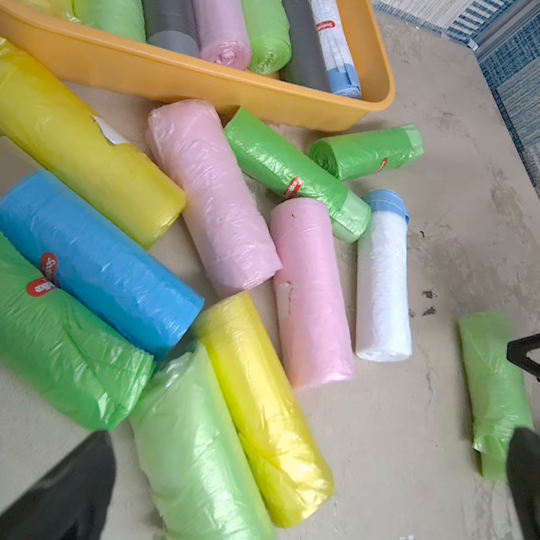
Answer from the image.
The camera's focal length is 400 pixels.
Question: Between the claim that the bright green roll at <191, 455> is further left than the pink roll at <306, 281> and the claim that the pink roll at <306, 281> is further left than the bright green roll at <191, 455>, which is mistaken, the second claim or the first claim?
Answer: the second claim

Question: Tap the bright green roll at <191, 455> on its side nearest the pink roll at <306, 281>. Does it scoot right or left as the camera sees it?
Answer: left

